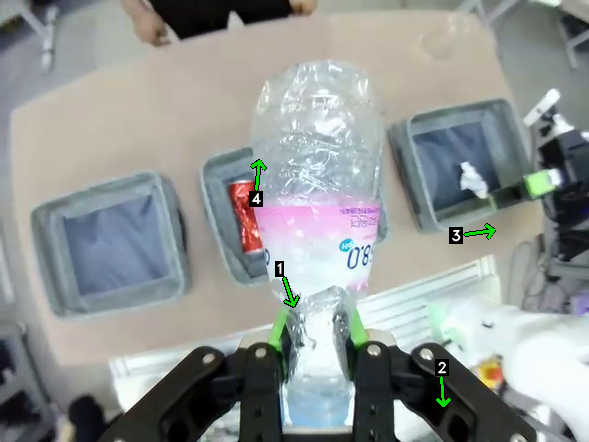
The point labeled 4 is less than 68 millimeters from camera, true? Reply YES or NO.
NO

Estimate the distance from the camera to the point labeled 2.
88 millimeters or so.

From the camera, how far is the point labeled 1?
That's 116 millimeters.

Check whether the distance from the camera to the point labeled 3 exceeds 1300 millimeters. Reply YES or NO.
NO

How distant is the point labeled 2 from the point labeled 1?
Around 62 millimeters.

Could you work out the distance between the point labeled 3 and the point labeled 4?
It comes to 713 millimeters.

